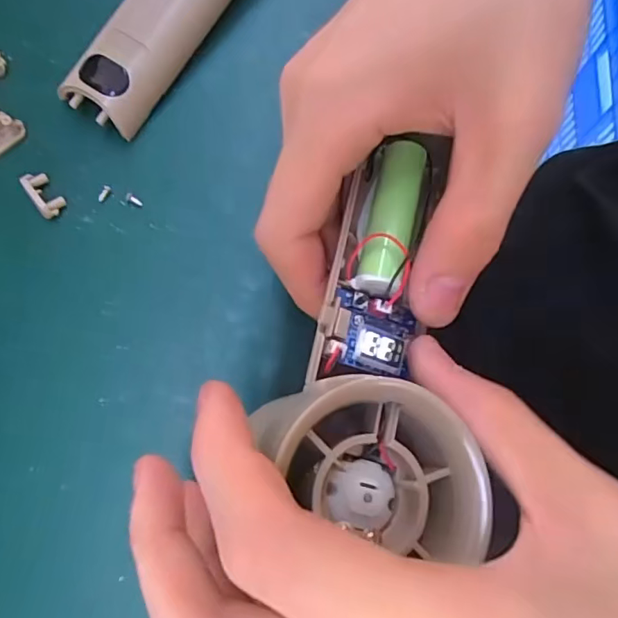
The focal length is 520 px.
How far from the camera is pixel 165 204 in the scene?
0.652 ft

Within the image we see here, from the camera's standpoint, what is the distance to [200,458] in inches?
4.23

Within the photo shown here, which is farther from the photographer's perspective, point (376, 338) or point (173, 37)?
point (173, 37)

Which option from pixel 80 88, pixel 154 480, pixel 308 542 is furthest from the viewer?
pixel 80 88

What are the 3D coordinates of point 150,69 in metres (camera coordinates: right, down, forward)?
(-0.061, -0.091, 0.197)

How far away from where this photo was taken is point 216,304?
0.630 feet

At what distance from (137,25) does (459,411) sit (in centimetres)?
18.0

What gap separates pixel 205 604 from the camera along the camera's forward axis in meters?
0.107

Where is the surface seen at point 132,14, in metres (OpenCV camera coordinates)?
(-0.067, -0.111, 0.196)

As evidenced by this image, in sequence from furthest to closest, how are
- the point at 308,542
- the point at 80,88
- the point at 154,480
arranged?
the point at 80,88 → the point at 154,480 → the point at 308,542

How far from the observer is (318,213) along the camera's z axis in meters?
0.149

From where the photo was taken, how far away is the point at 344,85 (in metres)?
0.134

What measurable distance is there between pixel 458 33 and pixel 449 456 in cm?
10.8

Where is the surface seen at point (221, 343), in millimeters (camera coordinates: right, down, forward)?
(-32, 13, 188)

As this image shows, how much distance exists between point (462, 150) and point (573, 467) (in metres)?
0.085

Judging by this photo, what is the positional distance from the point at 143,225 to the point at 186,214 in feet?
0.055

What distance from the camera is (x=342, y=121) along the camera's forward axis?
135 millimetres

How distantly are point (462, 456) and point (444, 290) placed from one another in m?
0.048

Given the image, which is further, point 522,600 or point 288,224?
point 288,224

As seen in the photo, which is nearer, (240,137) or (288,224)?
(288,224)

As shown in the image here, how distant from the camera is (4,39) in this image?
0.688 ft

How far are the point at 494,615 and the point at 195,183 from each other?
16.9 cm

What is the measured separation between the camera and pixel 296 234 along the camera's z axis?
15.1cm
